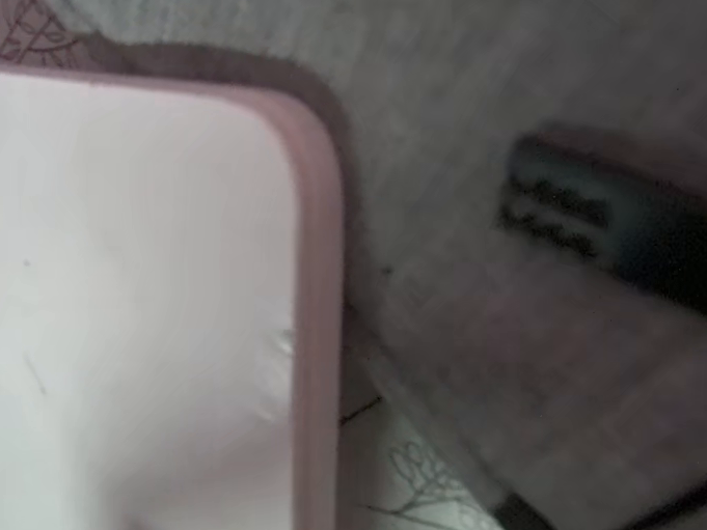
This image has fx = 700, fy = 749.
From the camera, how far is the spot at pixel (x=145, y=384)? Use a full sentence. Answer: The spot at pixel (x=145, y=384) lies at roughly 9.8 cm from the camera.
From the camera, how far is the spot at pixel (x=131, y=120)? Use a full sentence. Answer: The spot at pixel (x=131, y=120) lies at roughly 8.3 cm from the camera.
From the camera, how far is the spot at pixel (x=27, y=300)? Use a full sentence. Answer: The spot at pixel (x=27, y=300) lies at roughly 10.6 cm from the camera.
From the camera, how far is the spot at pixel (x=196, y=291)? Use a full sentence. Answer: The spot at pixel (x=196, y=291) lies at roughly 8.7 cm from the camera.
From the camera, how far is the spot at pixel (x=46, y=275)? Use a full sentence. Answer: The spot at pixel (x=46, y=275) lies at roughly 10.1 cm from the camera.
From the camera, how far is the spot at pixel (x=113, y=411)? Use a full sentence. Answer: The spot at pixel (x=113, y=411) lies at roughly 10.3 cm from the camera.
